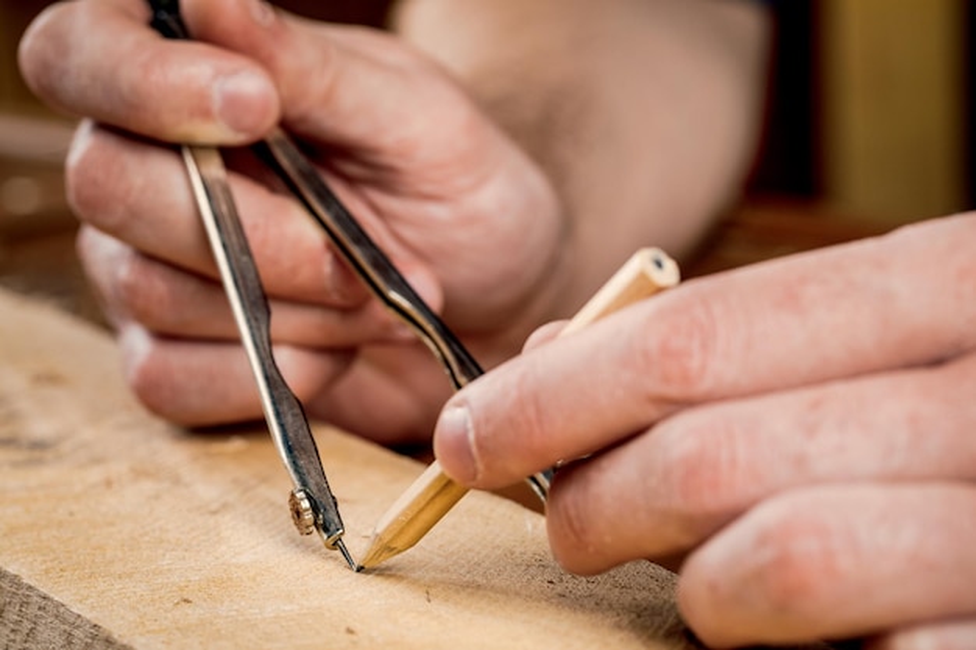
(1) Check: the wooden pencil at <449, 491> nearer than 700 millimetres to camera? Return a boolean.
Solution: True
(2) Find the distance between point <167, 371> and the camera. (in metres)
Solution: That's 0.418 metres.
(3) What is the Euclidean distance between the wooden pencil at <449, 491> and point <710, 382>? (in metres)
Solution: Estimated: 0.048 metres.
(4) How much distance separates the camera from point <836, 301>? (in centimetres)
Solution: Maybe 27.5 centimetres.
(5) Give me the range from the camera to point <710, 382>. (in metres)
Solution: Approximately 0.278 metres.
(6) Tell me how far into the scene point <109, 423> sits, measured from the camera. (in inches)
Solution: Somewhere near 16.5 inches.
